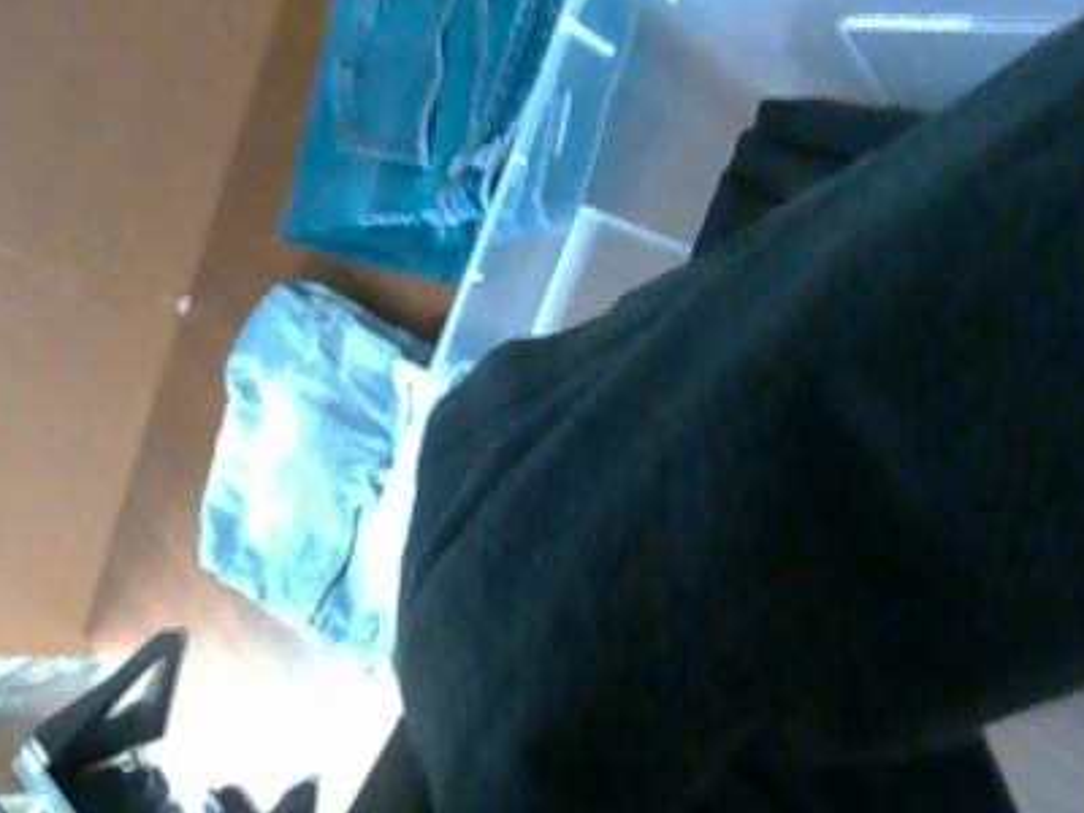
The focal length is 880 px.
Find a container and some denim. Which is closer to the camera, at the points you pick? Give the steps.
Container: at (703, 31), depth ≈ 36.3 cm
Denim: at (313, 397), depth ≈ 63.7 cm
Depths: 36.3 < 63.7
Answer: container
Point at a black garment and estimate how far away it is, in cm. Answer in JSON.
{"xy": [909, 472], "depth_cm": 7.8}
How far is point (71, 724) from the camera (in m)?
0.381
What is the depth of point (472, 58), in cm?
53.8
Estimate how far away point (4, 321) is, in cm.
80.8
